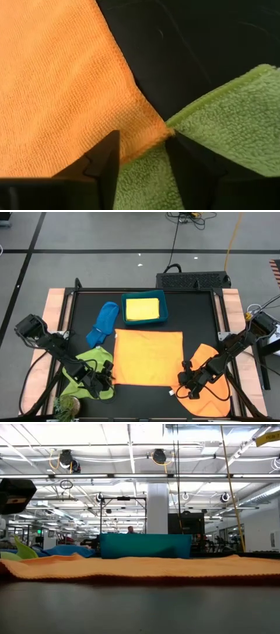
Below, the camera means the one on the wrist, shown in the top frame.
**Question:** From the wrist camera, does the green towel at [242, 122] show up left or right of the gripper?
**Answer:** Right

